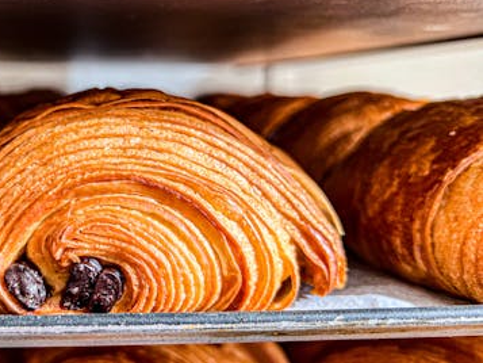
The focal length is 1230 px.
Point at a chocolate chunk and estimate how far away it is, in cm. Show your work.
Location: (81, 283)
Endpoints: (69, 309), (92, 258)
Span in pixels = √((92 - 69)² + (309 - 258)²) = 56 px
True span ≈ 1.2 cm
Distance = focal length × true span / span in pixels = 1230 × 1.2 / 56 = 26.4 cm
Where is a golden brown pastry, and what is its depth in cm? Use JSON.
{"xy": [137, 214], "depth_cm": 27.3}
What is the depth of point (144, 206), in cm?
27.3
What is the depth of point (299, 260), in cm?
28.6
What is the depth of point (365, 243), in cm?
32.5
